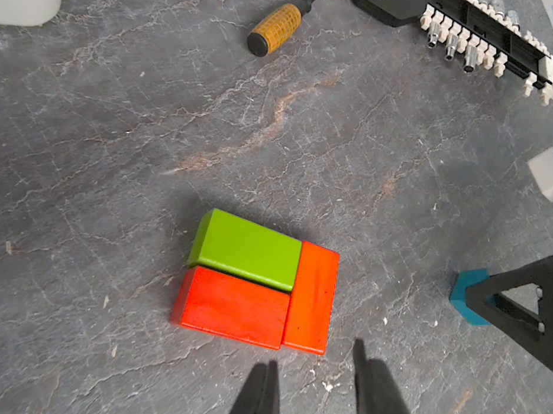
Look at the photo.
distant one of the point at <545, 111>, the point at <99, 206>: point at <545, 111>
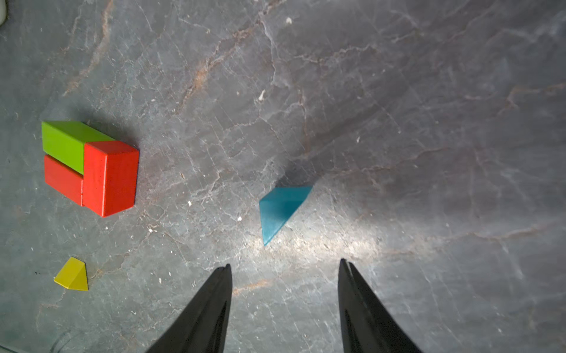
distant one of the point at <125, 151>, the point at <205, 337>: point at <125, 151>
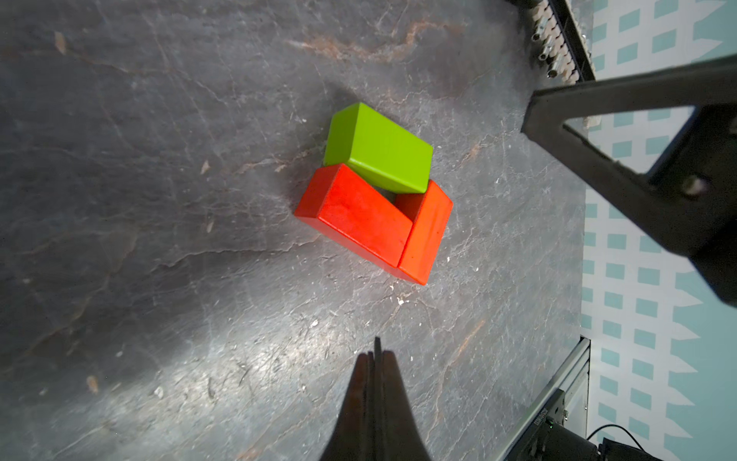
distant one of the point at <524, 205>, the point at <613, 182>: point at <524, 205>
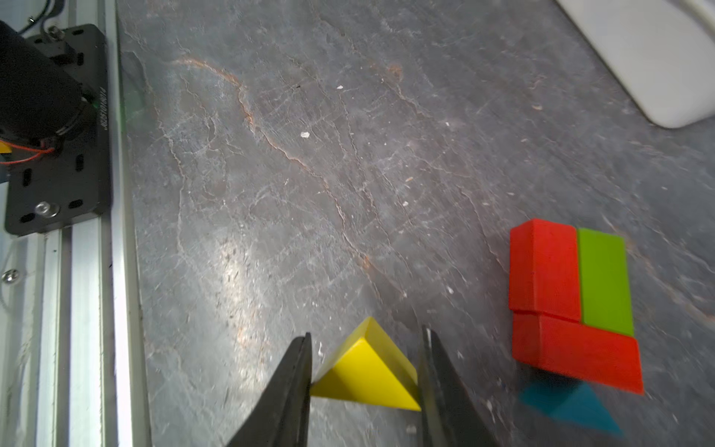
distant one of the point at <284, 72>, the point at <92, 208>: point at <284, 72>
